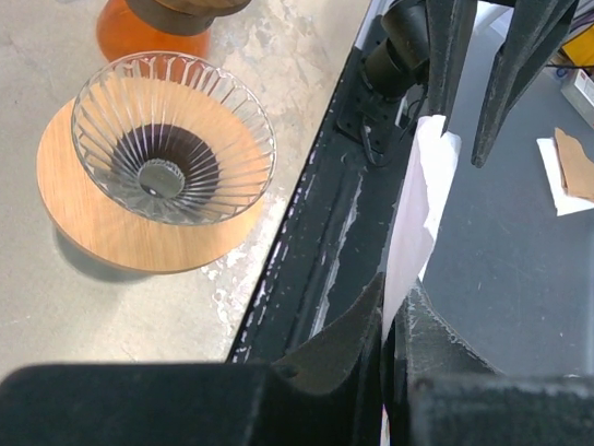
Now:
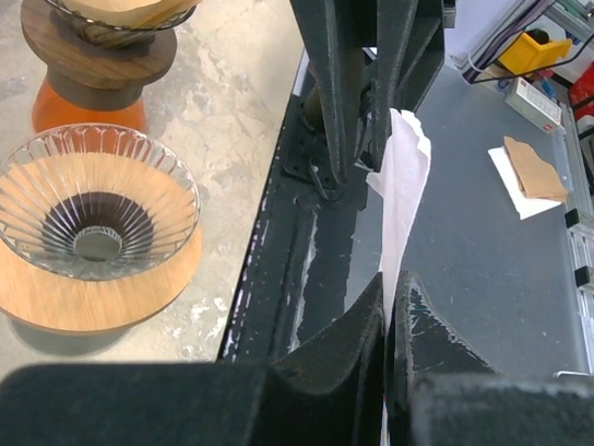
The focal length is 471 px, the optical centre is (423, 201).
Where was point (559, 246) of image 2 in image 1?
[588, 249]
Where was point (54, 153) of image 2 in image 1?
[136, 76]
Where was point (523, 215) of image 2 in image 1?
[560, 212]
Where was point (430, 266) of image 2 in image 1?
[464, 248]
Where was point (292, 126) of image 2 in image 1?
[350, 80]
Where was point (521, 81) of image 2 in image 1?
[581, 73]
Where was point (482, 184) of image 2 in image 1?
[525, 172]
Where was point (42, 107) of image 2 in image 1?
[107, 18]
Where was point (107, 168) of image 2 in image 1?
[185, 103]
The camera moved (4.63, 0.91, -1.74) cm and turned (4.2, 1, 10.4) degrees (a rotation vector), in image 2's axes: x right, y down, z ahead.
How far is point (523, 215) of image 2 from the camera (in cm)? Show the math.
Same point in image 1: (560, 212)
Lens distortion: small
Without the rotation = (560, 212) rotated by (-4.2, -1, -10.4) degrees = (554, 222)
Shift in x = 554 - 523 = 31 px
Pixels from centre = 554 - 423 = 131 px
Depth = (focal length · move right - pixels from centre · move ahead) / shift = (471 · 4.63 - 131 · (-1.74)) / 31 = (2180.73 - (-227.94)) / 31 = 2408.67 / 31 = 77.7 cm
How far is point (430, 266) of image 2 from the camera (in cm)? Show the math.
Same point in image 1: (464, 248)
Lens distortion: small
Without the rotation = (464, 248) rotated by (-4.2, -1, -10.4) degrees = (467, 275)
Shift in x = 467 - 430 = 37 px
Pixels from centre = 467 - 423 = 44 px
Depth = (focal length · move right - pixels from centre · move ahead) / shift = (471 · 4.63 - 44 · (-1.74)) / 37 = (2180.73 - (-76.56)) / 37 = 2257.29 / 37 = 61.0 cm
